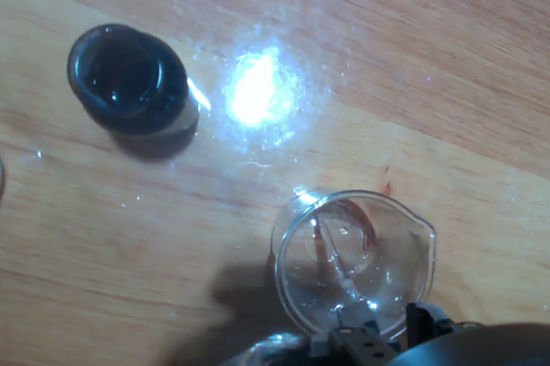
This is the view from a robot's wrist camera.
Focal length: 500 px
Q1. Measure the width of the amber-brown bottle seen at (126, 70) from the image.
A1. ~5.3 cm

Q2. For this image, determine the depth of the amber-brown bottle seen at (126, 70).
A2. ~23.5 cm

